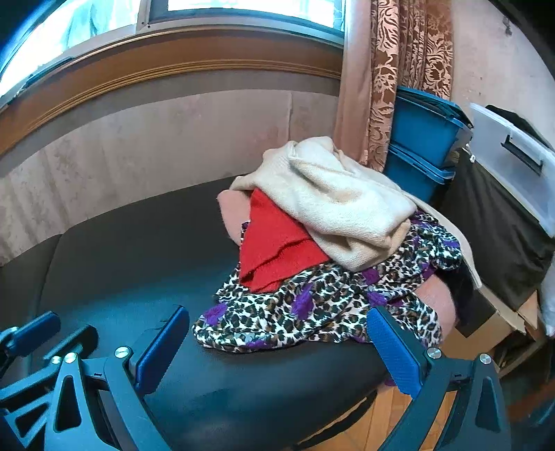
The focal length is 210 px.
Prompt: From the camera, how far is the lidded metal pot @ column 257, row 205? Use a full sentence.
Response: This image doesn't seem to have a lidded metal pot in it.

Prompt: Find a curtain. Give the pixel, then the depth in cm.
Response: column 385, row 87, 43.3 cm

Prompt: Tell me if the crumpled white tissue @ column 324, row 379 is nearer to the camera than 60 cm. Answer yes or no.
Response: This image doesn't seem to have a crumpled white tissue in it.

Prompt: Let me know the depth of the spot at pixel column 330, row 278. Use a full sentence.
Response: The spot at pixel column 330, row 278 is at a depth of 23.3 cm.

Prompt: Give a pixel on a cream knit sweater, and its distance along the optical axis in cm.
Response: column 340, row 205, 24.2 cm

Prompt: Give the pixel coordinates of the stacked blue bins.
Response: column 423, row 139

